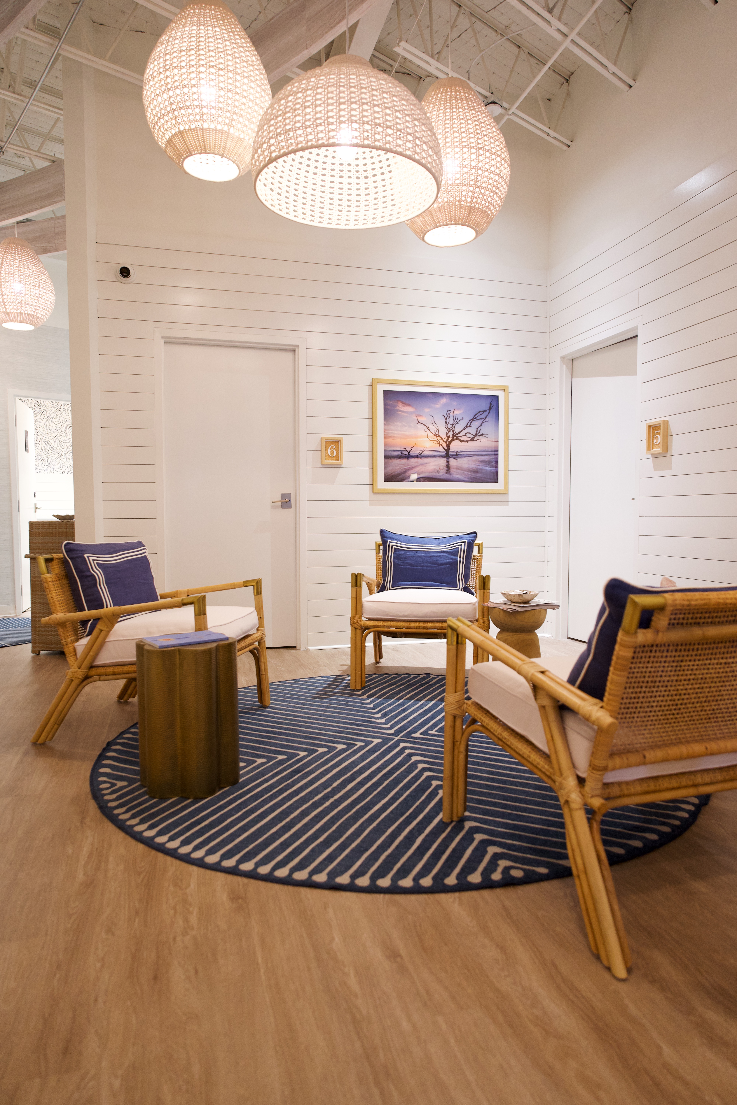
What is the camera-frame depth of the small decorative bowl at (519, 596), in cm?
357.5
